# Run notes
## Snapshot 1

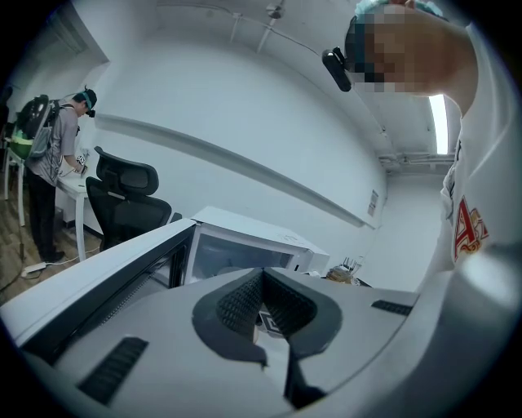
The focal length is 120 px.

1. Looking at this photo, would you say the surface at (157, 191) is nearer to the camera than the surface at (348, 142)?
yes
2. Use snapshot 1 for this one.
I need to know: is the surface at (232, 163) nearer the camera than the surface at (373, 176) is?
yes
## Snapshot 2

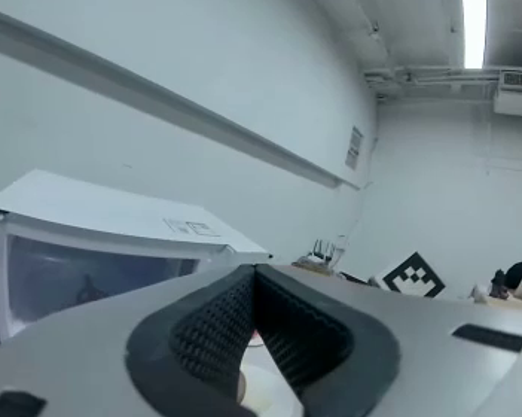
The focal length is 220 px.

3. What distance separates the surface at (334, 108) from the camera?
228 centimetres
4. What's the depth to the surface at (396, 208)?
310 centimetres
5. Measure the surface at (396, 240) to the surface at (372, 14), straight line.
296 centimetres
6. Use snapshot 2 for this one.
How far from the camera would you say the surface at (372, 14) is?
167 centimetres
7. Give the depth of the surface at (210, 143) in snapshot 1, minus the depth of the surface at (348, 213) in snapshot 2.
-250 centimetres
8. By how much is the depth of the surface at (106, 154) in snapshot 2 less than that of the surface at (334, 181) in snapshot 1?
56 centimetres
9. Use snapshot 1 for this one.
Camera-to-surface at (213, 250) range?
55 centimetres
